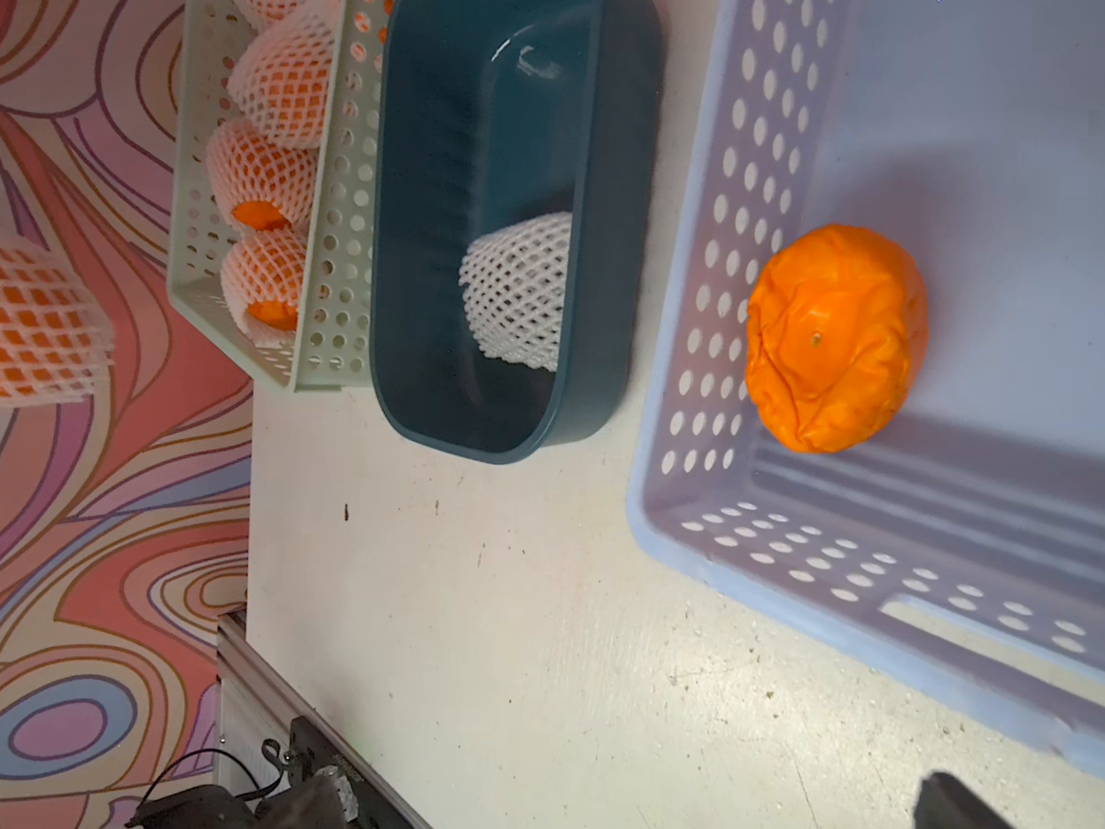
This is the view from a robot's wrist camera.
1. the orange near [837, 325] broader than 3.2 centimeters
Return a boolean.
True
